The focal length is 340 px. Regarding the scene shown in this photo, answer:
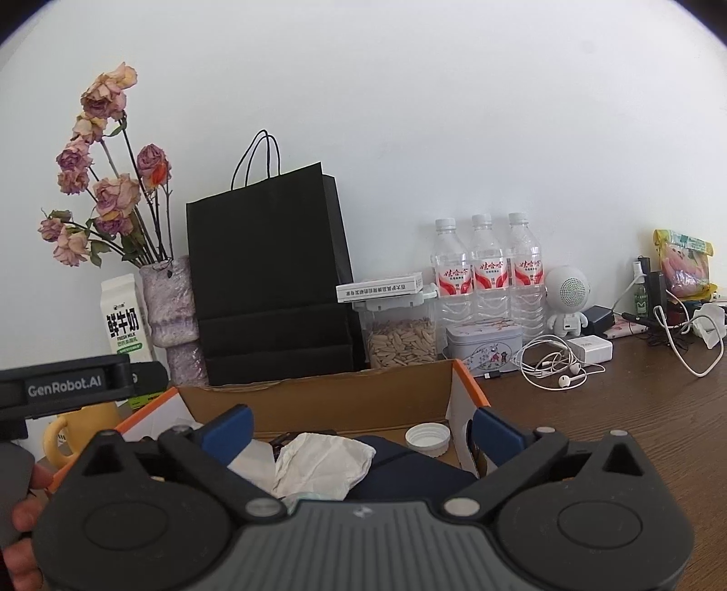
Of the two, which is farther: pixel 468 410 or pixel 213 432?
pixel 468 410

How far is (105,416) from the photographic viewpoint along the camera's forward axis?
0.329 meters

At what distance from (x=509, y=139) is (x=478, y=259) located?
23.9 cm

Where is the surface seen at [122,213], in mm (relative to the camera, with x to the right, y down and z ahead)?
(-377, -179, 405)

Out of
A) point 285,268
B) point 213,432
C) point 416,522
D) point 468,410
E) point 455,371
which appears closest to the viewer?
point 416,522

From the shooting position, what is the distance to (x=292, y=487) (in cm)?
21.1

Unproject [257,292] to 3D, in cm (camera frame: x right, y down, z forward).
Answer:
(-16.0, -5.3, 48.9)

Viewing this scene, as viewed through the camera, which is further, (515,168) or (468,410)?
(515,168)

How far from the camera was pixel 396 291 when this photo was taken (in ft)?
1.314

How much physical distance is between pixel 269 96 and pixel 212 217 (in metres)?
0.276

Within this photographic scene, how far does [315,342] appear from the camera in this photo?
1.605 feet

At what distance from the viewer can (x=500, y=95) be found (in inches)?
18.57

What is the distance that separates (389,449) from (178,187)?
64.4 cm

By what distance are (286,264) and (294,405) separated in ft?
0.714

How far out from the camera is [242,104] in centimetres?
52.4

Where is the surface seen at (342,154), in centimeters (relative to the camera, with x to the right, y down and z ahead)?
(-3.7, -30.1, 53.1)

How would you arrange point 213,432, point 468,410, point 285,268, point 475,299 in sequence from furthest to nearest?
point 475,299 → point 285,268 → point 468,410 → point 213,432

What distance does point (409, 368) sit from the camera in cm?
33.0

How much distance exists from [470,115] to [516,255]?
26.5 cm

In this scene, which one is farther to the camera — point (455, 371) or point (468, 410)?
point (455, 371)

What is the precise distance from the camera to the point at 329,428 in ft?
1.154

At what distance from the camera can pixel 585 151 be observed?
472mm

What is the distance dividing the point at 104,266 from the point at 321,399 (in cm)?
69.3
